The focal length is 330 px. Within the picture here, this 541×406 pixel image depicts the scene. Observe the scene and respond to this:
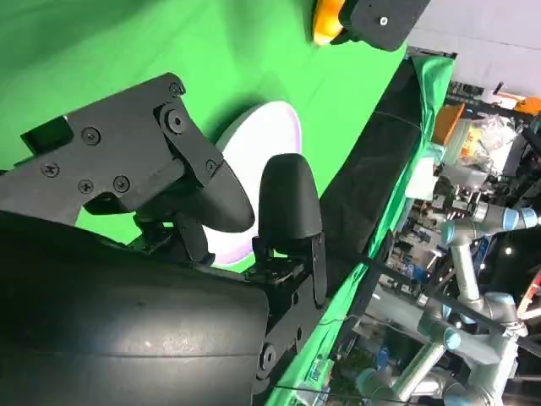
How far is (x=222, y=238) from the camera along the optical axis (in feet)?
1.127

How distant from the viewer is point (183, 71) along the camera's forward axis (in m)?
0.212

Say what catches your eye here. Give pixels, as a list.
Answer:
- plate [275,134]
